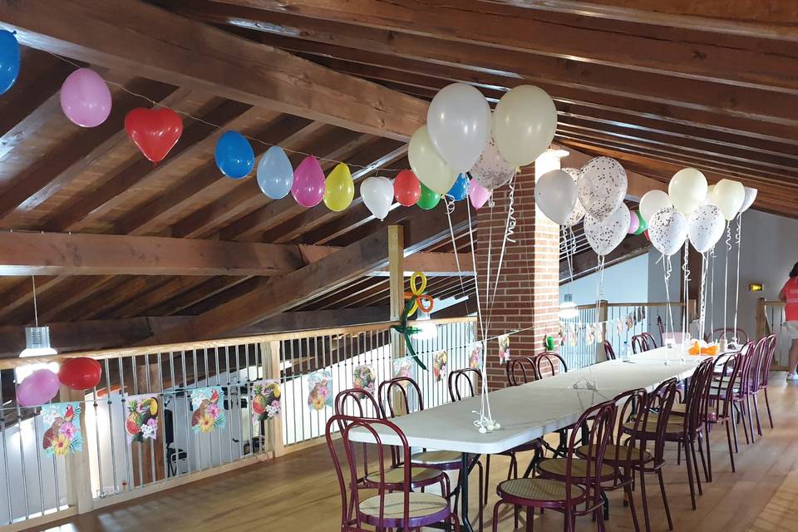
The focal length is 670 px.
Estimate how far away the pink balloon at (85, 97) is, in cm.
346.3
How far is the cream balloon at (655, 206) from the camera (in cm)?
621.1
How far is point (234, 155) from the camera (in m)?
4.508
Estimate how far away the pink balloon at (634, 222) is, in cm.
853.1
